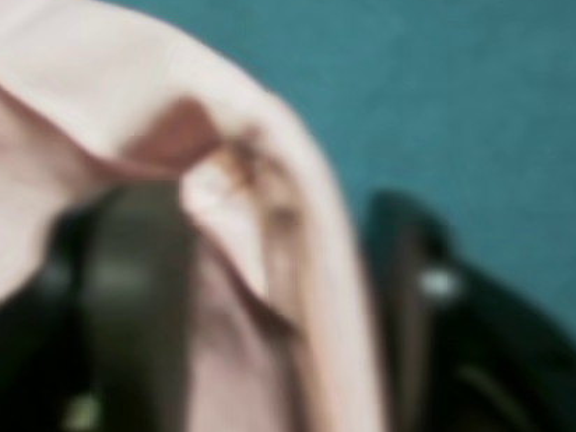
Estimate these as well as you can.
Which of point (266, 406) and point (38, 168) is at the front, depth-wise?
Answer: point (266, 406)
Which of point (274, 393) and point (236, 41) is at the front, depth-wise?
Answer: point (274, 393)
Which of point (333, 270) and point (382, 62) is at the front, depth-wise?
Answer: point (333, 270)
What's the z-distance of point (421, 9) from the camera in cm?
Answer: around 12.7 centimeters
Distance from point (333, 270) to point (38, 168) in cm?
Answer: around 6.5 centimeters
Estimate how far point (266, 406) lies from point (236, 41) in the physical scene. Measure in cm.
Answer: around 6.7 centimeters
